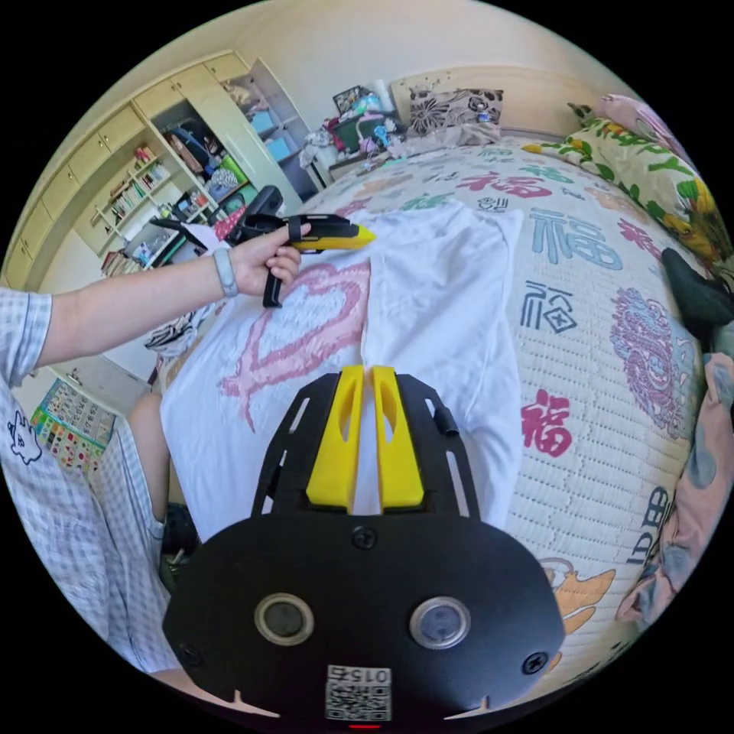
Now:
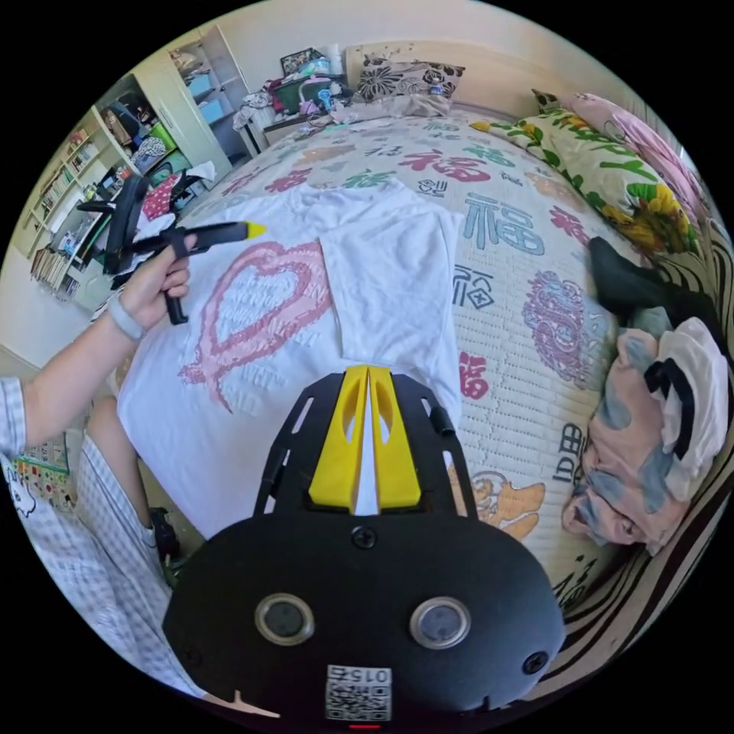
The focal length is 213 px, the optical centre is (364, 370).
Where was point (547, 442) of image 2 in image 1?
[631, 515]
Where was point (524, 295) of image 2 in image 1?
[609, 316]
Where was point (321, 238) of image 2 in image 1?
[372, 258]
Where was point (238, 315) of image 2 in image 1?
[282, 333]
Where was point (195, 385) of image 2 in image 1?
[229, 398]
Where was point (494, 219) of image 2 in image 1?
[563, 232]
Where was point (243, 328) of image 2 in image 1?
[283, 346]
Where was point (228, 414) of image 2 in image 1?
[251, 432]
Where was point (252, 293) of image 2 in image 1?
[299, 311]
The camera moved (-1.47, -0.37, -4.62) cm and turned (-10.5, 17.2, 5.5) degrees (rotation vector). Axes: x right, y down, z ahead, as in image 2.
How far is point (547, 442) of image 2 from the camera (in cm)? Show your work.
Same point in image 1: (631, 515)
Lens distortion: too large to triangulate
Estimated depth ≈ 16.0 cm
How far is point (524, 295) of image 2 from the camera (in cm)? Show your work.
Same point in image 1: (609, 316)
Lens distortion: too large to triangulate
Estimated depth ≈ 20.4 cm
